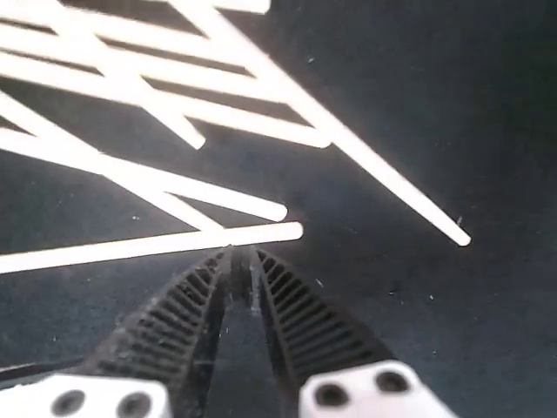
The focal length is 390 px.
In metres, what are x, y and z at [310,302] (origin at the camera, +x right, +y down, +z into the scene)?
(0.010, 0.026, 0.103)

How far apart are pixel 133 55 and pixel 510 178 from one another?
128mm

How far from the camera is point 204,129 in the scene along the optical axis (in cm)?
12.6

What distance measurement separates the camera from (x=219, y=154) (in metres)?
0.130

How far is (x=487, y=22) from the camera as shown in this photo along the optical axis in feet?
0.381

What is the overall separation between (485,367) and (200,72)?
16.8cm

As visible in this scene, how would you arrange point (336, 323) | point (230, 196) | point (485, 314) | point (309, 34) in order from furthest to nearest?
point (485, 314), point (230, 196), point (309, 34), point (336, 323)

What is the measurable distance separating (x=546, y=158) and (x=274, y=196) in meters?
0.093

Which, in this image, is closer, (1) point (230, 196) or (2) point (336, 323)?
(2) point (336, 323)

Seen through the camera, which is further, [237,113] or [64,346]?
[64,346]

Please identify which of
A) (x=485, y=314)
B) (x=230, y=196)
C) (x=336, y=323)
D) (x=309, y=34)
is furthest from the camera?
(x=485, y=314)

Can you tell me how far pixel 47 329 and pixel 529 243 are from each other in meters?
0.189

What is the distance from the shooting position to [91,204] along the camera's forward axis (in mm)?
137

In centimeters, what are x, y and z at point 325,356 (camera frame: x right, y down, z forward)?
(1.1, 3.3, 8.6)

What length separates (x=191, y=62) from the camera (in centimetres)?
11.7

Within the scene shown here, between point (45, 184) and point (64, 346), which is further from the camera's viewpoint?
point (64, 346)

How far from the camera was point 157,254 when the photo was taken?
146mm

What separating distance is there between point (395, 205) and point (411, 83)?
0.042 meters

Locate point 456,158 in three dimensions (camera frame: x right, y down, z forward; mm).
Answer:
(61, -15, 133)

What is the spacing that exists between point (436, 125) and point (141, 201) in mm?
102

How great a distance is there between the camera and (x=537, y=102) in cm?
12.6

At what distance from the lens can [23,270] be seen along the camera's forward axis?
5.81 inches

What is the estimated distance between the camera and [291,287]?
11.0cm
